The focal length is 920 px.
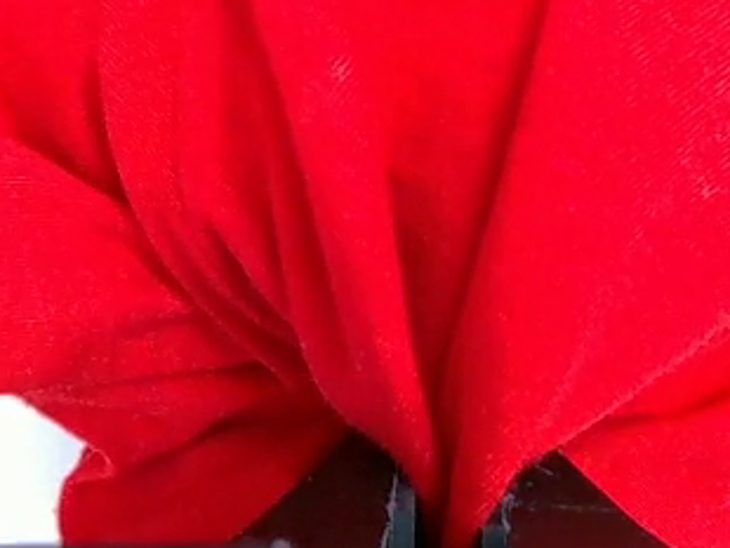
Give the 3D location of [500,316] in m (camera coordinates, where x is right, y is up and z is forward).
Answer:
(0.014, -0.004, 0.093)

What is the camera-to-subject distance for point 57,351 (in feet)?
0.430

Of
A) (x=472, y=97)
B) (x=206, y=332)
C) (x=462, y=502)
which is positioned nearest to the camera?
(x=462, y=502)

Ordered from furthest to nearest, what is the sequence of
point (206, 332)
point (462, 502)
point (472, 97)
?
point (206, 332), point (472, 97), point (462, 502)

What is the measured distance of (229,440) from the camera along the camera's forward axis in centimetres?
13.6

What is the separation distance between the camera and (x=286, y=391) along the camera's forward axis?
12.8 centimetres

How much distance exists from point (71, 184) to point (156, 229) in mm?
19

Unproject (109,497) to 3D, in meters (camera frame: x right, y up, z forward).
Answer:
(-0.039, -0.034, 0.146)

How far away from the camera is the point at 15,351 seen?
0.436 ft

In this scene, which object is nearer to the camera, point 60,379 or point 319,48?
point 319,48

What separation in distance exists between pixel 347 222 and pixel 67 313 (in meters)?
0.050

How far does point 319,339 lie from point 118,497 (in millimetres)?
60

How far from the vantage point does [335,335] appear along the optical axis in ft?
0.331

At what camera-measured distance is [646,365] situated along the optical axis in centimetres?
9.3

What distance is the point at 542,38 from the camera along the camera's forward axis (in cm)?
10.4

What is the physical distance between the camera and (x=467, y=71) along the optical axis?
109mm

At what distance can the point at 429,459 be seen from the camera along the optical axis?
3.58 inches

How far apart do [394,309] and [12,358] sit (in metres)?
0.065

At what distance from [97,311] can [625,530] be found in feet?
0.254

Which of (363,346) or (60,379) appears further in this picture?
(60,379)

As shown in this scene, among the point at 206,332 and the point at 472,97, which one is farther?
the point at 206,332

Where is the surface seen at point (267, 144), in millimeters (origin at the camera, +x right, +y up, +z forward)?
(-11, 15, 111)
